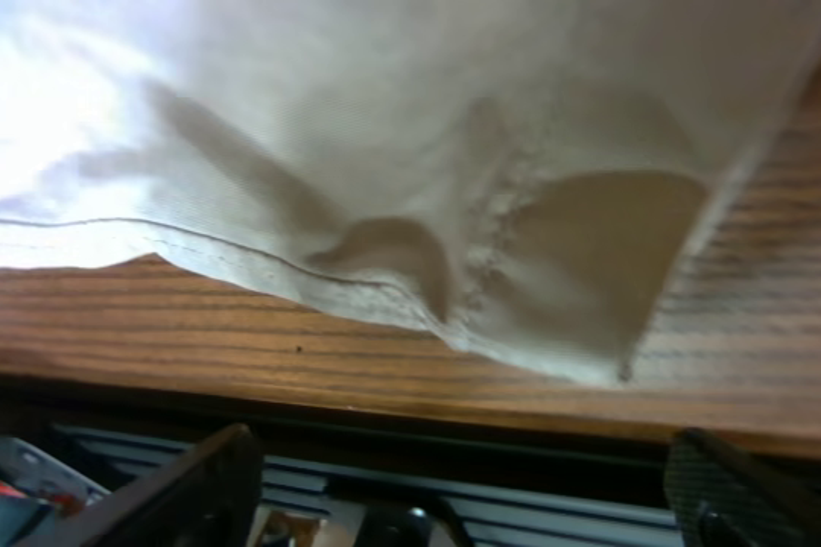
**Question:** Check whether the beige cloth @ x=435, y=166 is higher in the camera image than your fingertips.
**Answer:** yes

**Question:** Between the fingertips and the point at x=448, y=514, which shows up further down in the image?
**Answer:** the point at x=448, y=514

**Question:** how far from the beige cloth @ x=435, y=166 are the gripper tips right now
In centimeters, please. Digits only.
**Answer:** 5.4

